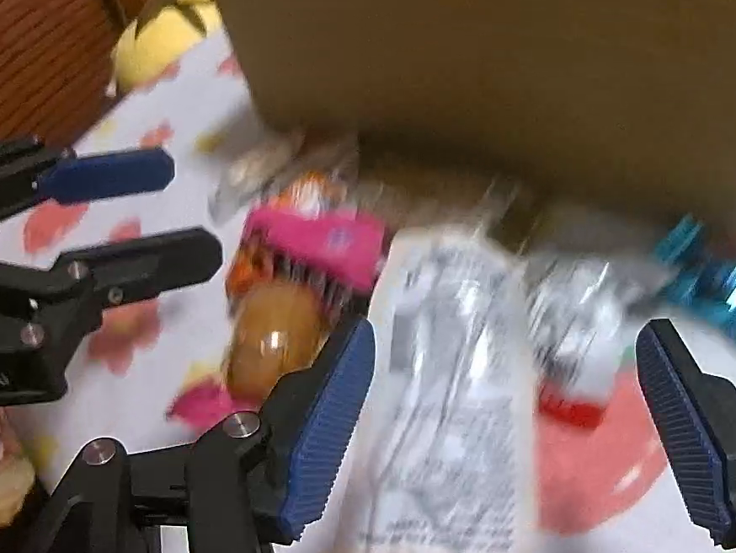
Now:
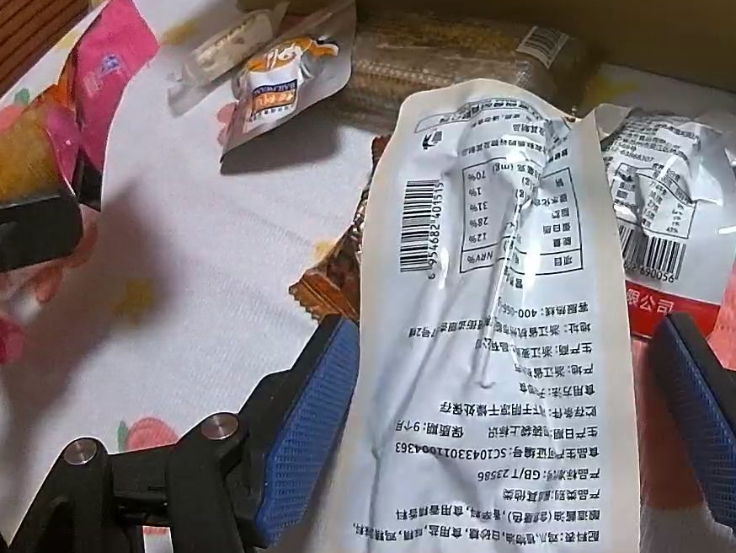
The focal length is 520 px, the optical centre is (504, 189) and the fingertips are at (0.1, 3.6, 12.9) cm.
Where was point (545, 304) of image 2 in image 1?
[484, 398]
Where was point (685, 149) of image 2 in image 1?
[592, 290]
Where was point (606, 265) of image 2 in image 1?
[524, 375]
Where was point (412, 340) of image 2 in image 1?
[397, 418]
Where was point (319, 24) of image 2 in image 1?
[331, 160]
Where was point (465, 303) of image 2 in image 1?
[433, 395]
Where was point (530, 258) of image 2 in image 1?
[475, 367]
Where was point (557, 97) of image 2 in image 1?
[509, 238]
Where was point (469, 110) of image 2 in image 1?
[440, 256]
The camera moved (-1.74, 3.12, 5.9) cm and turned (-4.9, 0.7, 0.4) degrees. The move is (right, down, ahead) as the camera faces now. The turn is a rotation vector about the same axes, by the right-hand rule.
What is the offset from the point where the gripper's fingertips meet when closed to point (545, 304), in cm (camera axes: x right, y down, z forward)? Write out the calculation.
Match in image 1: (484, 398)
Lens distortion: small
Without the rotation = (484, 398) rotated by (4.9, -0.7, -0.4) degrees = (480, 348)
Parallax in x = 480 - 545 = -65 px
Pixels from centre = 480 - 504 = -24 px
Depth = (focal length * move right - pixels from centre * move ahead) / parallax = (520 * (-1.74) - (-24) * 5.9) / (-65) = (-904.8 - (-141.6)) / (-65) = -763.2 / (-65) = 11.7 cm
Right of the camera = (x - centre x) * depth / focal length = (545 - 504) * 11.7 / 520 = 0.9 cm
Down from the camera = (y - centre y) * depth / focal length = (304 - 189) * 11.7 / 520 = 2.6 cm
From the fingertips = (right, down, depth) - fingertips = (0.9, 2.6, 11.7) - (0.1, 3.6, 12.9) = (0.8, -1.0, -1.2) cm
Between the fingers? maybe
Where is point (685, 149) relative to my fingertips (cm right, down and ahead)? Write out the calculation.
Match in image 1: (592, 290)
Lens distortion: small
Without the rotation = (592, 290) rotated by (4.9, -0.7, -0.4) degrees = (585, 244)
Parallax in x = 585 - 685 = -100 px
Pixels from centre = 585 - 504 = 81 px
Depth = (focal length * move right - pixels from centre * move ahead) / parallax = (520 * (-1.74) - 81 * 5.9) / (-100) = (-904.8 - 477.9) / (-100) = -1382.7 / (-100) = 13.8 cm
Right of the camera ~ 5.0 cm
Down from the camera ~ -1.1 cm
From the fingertips = (right, down, depth) - fingertips = (5.0, -1.1, 13.8) - (0.1, 3.6, 12.9) = (4.9, -4.7, 0.9) cm
Between the fingers? no
